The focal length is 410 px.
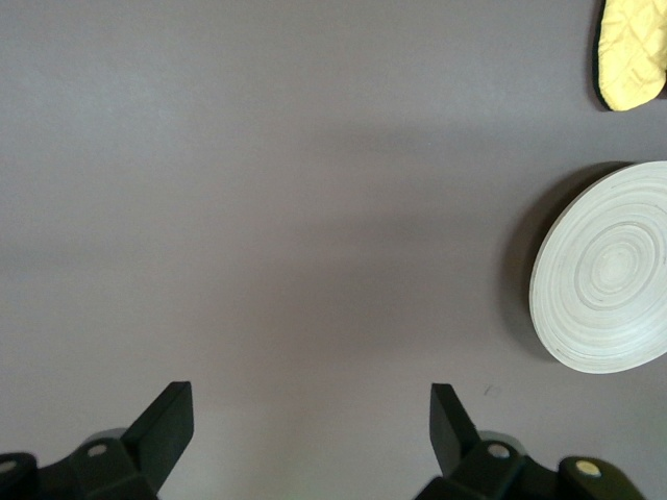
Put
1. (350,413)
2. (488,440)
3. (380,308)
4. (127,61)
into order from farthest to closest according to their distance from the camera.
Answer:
(350,413)
(380,308)
(127,61)
(488,440)

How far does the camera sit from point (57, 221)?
17.04 inches

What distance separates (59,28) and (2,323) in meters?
0.325

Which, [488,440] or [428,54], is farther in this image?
[428,54]

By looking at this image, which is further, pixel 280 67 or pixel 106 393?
pixel 106 393

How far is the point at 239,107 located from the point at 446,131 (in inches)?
9.35

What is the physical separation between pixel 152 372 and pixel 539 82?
0.590 meters

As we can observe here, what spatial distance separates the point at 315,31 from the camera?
416 millimetres

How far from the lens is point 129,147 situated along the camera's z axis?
0.422 meters

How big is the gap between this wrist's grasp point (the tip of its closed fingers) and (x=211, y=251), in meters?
0.341

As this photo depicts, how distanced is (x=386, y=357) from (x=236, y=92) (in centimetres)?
38.4

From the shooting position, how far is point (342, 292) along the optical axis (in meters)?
0.515

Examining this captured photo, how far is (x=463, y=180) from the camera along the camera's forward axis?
496 mm

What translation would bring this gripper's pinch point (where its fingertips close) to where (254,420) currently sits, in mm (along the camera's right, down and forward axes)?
(-103, 167, 391)

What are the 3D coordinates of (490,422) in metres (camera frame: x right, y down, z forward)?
(0.241, 0.264, 0.631)

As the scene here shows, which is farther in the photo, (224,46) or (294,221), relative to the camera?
(294,221)

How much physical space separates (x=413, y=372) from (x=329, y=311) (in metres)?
0.160

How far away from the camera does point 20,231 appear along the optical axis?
43.0cm

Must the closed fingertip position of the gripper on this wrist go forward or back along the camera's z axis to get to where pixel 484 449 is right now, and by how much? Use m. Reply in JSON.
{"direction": "back", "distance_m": 0.058}

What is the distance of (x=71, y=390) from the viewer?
0.497 m

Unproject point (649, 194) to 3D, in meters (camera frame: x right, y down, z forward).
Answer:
(0.403, -0.078, 0.516)

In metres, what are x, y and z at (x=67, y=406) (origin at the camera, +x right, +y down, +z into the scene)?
(-0.339, 0.191, 0.503)

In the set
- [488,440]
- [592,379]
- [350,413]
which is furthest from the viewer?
[592,379]

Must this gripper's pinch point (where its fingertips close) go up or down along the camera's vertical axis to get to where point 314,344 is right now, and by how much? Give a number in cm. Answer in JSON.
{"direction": "down", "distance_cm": 5.6}

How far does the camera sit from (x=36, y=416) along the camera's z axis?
0.500m

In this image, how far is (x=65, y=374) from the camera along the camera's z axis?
48.9cm

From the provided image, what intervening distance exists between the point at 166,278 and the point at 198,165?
139 millimetres
